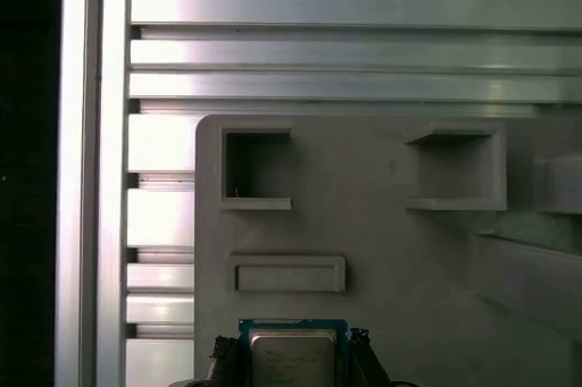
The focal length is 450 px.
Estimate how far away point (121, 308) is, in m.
0.239
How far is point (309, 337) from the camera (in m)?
0.147
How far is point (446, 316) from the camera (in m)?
0.231
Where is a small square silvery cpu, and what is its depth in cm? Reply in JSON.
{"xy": [293, 360], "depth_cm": 14.6}
